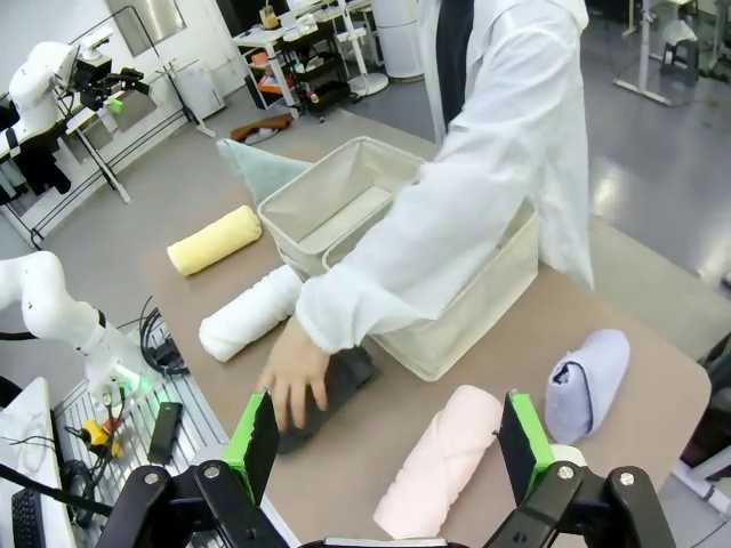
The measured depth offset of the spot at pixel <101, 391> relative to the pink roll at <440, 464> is 38.7cm.
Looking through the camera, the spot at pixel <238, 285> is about 85.0cm away.
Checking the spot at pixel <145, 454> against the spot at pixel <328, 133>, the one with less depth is the spot at pixel <145, 454>.
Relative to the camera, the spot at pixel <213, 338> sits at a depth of 68.1cm.
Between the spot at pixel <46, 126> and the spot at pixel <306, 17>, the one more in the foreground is the spot at pixel <46, 126>.
